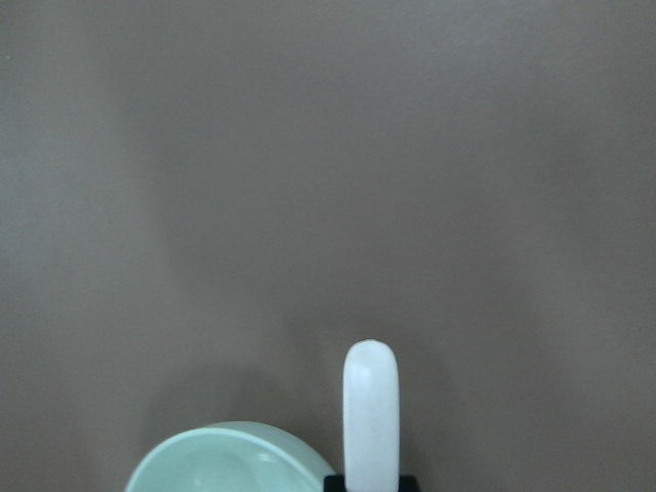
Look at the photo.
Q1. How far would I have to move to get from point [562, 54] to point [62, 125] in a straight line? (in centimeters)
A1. 32.0 centimeters

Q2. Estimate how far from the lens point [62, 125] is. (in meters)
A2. 0.334 meters

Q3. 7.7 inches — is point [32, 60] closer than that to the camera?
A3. no

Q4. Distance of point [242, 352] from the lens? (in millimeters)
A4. 291 millimeters

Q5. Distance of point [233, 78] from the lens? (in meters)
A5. 0.291 meters

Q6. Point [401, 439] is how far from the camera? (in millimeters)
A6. 261 millimeters

